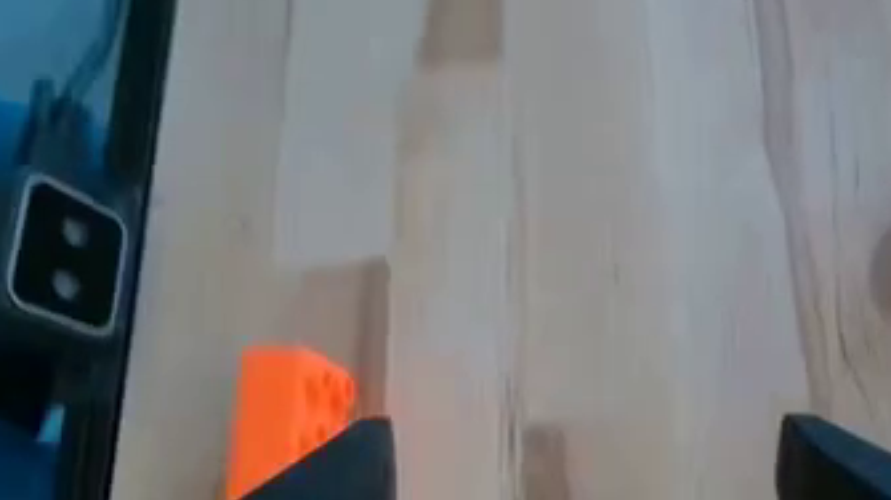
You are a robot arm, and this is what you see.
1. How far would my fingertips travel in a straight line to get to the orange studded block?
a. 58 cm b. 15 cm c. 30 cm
b
